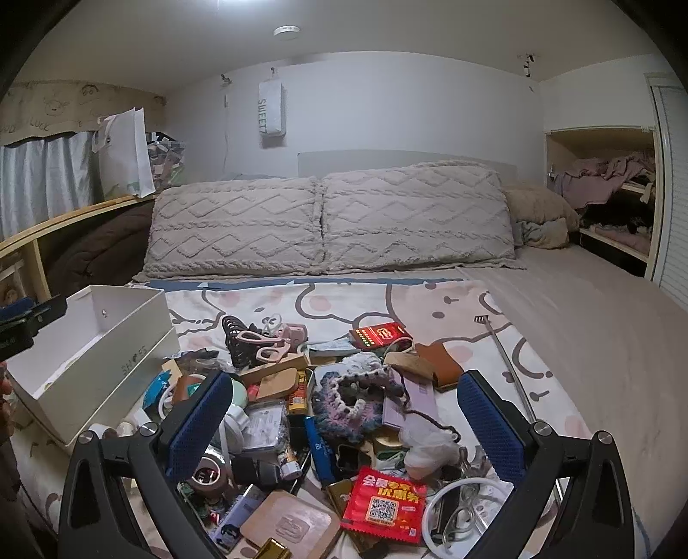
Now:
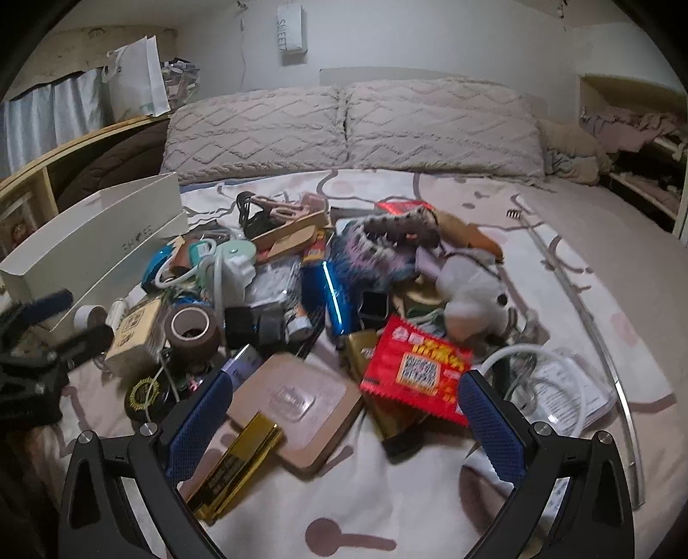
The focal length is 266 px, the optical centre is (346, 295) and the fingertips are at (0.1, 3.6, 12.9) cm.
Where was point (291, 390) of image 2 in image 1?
[291, 522]
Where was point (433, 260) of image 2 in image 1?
[398, 408]
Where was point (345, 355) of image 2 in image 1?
[328, 494]
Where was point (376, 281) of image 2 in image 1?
[350, 435]
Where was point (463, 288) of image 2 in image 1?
[418, 445]
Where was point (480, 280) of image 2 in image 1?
[432, 437]
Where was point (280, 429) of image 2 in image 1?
[287, 549]
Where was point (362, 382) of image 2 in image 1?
[341, 520]
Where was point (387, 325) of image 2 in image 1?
[359, 475]
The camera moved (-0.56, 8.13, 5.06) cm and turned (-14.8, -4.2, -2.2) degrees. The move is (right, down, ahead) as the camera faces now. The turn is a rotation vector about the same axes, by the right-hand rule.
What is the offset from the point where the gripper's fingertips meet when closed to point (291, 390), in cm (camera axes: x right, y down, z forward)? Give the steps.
Same point in image 1: (291, 522)
Lens distortion: too large to triangulate
Estimated depth ≈ 15.6 cm
Right of the camera ≈ -3.4 cm
Down from the camera ≈ 5.9 cm
Offset = (right, down, depth) - fingertips = (-3.4, 5.9, 15.6) - (0.1, 3.6, 12.9) = (-3.5, 2.3, 2.7) cm
Between the fingers? no
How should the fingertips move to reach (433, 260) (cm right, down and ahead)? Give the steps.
Same point in image 1: (398, 408)
Lens distortion: too large to triangulate
Estimated depth ≈ 21.5 cm
Right of the camera ≈ 7.3 cm
Down from the camera ≈ -2.9 cm
Offset = (right, down, depth) - fingertips = (7.3, -2.9, 21.5) - (0.1, 3.6, 12.9) = (7.2, -6.5, 8.6) cm
Between the fingers? no
